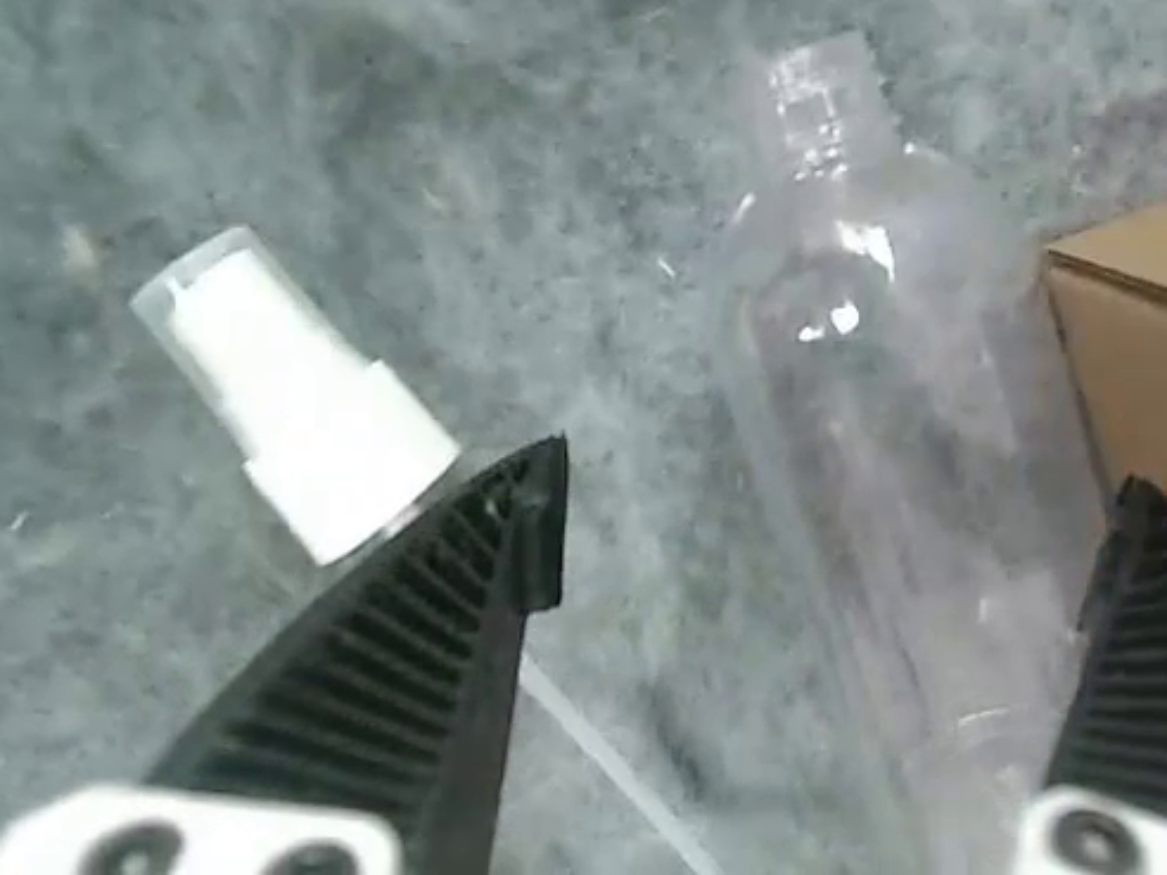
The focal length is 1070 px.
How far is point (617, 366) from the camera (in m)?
0.16
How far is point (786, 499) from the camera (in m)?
0.16
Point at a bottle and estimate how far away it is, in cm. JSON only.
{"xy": [897, 378], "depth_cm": 16.1}
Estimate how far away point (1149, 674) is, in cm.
9.2
